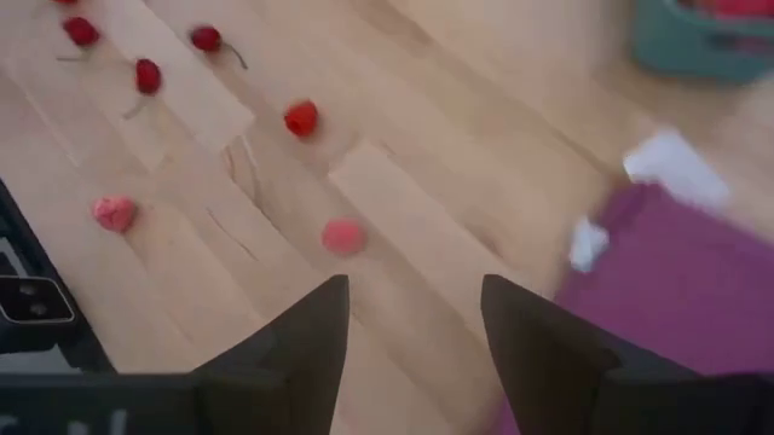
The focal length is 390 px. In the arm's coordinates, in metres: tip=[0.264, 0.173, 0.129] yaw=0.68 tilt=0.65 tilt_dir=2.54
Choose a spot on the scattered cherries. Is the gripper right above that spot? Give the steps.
Scattered cherries: pixel (149, 74)
Spot straight below the gripper: (448, 307)
Gap right in the image: about -0.245 m
Gap up in the image: about 0.195 m
Image right, in the arm's axes = (cos(yaw), sin(yaw)) = (cos(0.68), sin(0.68)) = (0.778, 0.629)
Image up, in the arm's axes = (-sin(yaw), cos(yaw)) = (-0.629, 0.778)
Move = gap right * image right + gap up * image up = -0.245 * (0.778, 0.629) + 0.195 * (-0.629, 0.778) = (-0.313, -0.002) m
Target = tip + move = (0.264, 0.173) + (-0.313, -0.002) = (-0.049, 0.171) m
Distance to move = sqrt((-0.313)^2 + (-0.002)^2) = 0.313 m
Lined up (within 0.02 m)? 0.313 >= 0.02, so no
